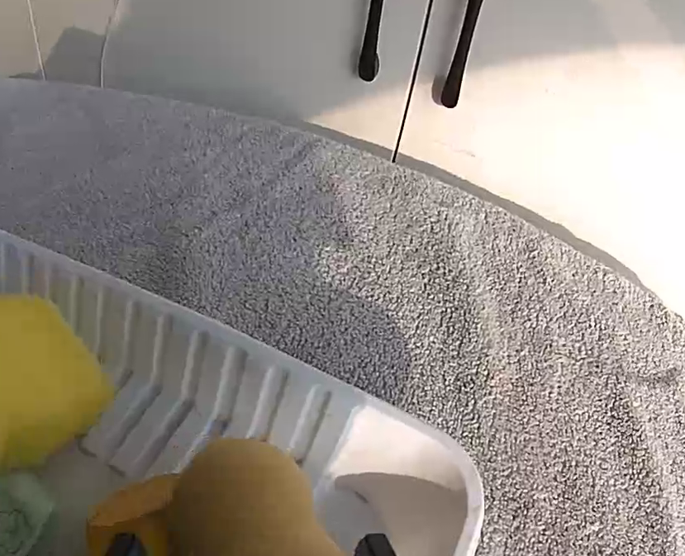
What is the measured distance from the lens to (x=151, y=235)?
0.242 metres

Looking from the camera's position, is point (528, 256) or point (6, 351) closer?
point (6, 351)

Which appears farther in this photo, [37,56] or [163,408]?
[37,56]

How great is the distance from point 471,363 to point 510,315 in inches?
1.79

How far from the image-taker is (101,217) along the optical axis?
24.8 centimetres

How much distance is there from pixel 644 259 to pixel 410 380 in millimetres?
286

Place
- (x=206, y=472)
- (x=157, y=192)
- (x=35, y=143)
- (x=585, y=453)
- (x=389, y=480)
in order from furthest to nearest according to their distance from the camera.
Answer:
(x=35, y=143)
(x=157, y=192)
(x=585, y=453)
(x=389, y=480)
(x=206, y=472)

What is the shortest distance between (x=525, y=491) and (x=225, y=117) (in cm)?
29.2

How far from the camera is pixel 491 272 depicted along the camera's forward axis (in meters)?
0.267

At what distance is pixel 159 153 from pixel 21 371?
19.8cm

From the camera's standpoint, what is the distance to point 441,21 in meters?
0.326

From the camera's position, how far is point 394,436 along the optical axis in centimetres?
15.8

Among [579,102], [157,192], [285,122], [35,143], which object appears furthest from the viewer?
[285,122]

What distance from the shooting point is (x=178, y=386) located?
0.179 metres

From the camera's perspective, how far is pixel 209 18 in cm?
37.8

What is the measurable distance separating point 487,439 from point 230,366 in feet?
0.351

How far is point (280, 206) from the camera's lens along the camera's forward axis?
0.273m

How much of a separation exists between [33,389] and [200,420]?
65 millimetres

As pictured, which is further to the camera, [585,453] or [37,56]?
[37,56]

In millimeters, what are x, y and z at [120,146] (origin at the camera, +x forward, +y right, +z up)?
(298, -136, 92)

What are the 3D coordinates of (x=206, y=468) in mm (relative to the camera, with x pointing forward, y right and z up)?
(109, -32, -44)

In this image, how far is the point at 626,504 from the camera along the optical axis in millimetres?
186

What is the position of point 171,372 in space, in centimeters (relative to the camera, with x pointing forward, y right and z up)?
(17.7, -6.3, -3.4)
